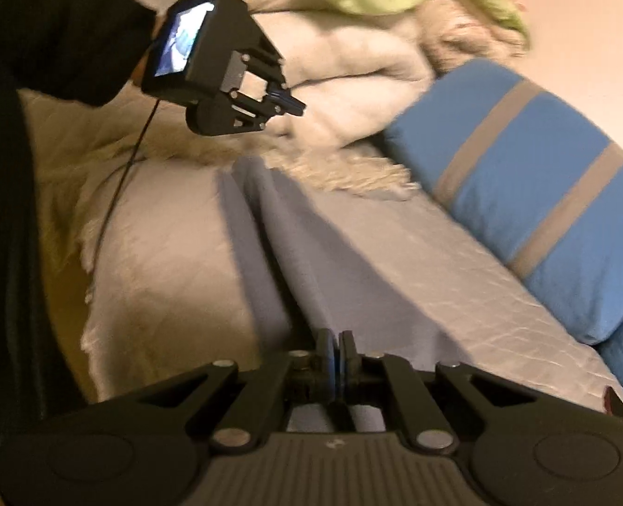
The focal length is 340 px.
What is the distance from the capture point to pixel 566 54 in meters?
0.674

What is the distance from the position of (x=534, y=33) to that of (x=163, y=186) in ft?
3.670

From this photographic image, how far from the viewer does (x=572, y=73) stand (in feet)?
2.195

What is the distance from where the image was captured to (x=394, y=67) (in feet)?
1.881

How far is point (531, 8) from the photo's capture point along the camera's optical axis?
2.406 ft

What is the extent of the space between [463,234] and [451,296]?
0.763ft

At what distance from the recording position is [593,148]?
0.420m

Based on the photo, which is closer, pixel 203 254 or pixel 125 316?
pixel 125 316

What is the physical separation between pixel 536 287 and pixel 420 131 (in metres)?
0.358

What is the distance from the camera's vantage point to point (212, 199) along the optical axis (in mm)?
335

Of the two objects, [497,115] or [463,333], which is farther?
[497,115]

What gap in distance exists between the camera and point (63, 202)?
1.393 ft

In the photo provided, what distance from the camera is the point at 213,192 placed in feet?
1.134

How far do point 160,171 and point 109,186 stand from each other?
63 millimetres

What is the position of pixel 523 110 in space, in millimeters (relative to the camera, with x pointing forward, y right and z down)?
(503, 379, -260)

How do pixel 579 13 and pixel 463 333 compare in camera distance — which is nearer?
pixel 463 333

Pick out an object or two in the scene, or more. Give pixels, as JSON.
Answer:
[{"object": "grey cloth", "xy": [334, 257]}]

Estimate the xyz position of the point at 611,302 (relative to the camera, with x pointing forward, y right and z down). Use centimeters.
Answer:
(37.0, 44.7, 7.4)
